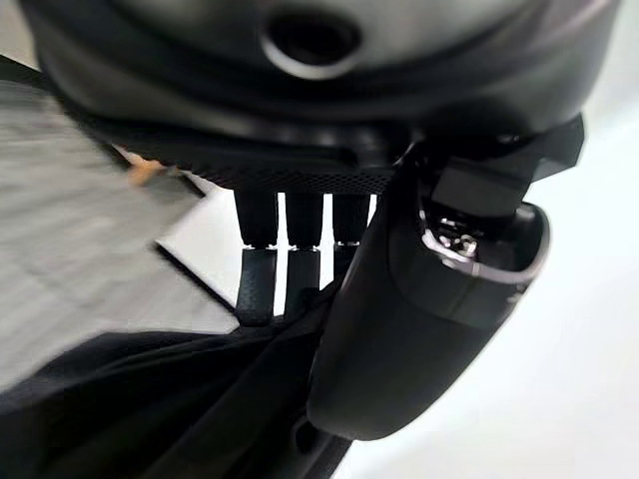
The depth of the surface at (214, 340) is 10.0 cm.
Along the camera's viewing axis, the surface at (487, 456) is 49.8 cm out.
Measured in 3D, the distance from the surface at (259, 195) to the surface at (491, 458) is 58.8 cm.
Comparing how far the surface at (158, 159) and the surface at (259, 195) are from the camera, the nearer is the surface at (158, 159).
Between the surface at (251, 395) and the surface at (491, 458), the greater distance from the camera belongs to the surface at (491, 458).
